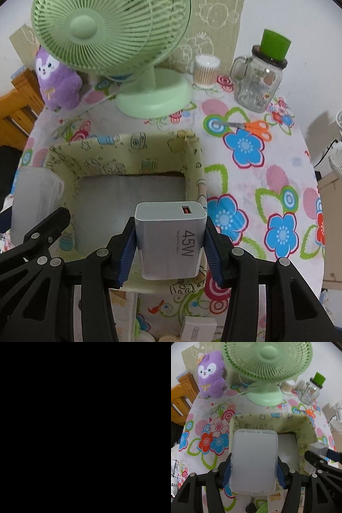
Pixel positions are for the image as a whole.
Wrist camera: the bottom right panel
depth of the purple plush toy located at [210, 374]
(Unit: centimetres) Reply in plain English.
Relative to the camera, the purple plush toy located at [210, 374] sits at a depth of 22.7 cm.
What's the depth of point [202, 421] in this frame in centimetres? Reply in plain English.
From where the picture was taken, point [202, 421] is about 25.5 cm away.
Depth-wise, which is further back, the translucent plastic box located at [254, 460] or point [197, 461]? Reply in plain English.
Comparing point [197, 461] and the translucent plastic box located at [254, 460], the more distant object is point [197, 461].
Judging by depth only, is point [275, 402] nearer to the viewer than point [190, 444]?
No.
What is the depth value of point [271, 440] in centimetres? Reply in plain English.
Point [271, 440] appears at a camera distance of 9.7 cm.
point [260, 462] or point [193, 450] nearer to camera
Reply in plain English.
Of point [193, 450] and point [260, 462], the one nearer the lens is point [260, 462].
